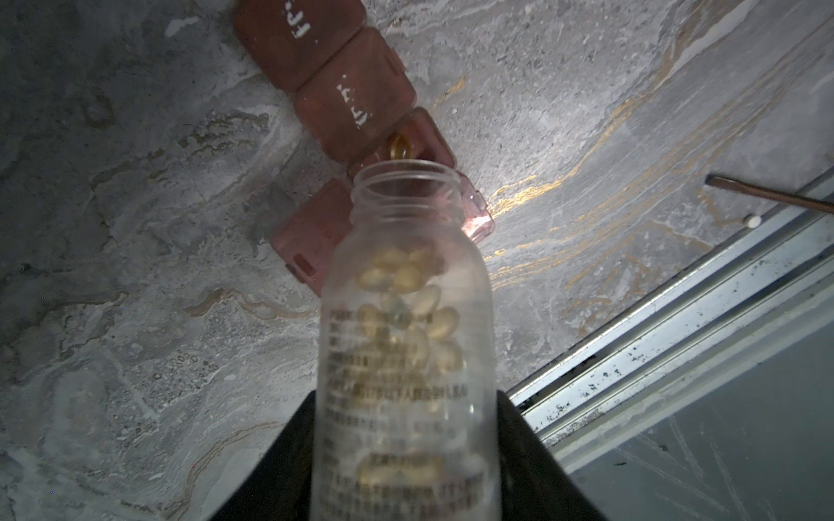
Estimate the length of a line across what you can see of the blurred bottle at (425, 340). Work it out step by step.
Actual span: about 4.7 cm
Opposite edges: (318, 340), (494, 340)
Apparent span = 494 - 318 = 176 px
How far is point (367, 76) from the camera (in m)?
0.103
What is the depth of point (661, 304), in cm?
16.8
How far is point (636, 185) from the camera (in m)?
0.144
